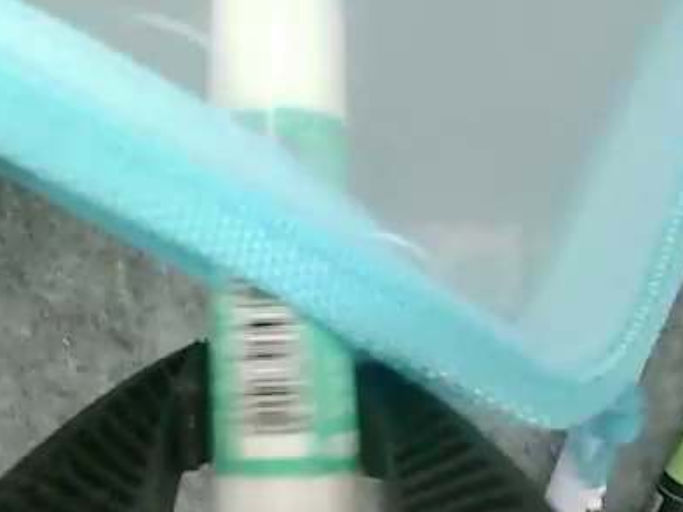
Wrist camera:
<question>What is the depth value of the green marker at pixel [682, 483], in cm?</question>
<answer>23.9 cm</answer>
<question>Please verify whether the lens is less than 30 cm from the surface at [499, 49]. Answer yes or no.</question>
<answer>Yes</answer>
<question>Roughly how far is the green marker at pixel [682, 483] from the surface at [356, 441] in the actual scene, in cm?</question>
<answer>16.2 cm</answer>
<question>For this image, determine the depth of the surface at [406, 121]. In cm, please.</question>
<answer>20.1 cm</answer>
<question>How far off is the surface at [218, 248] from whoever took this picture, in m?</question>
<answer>0.104 m</answer>
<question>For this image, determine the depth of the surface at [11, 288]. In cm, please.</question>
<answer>20.6 cm</answer>
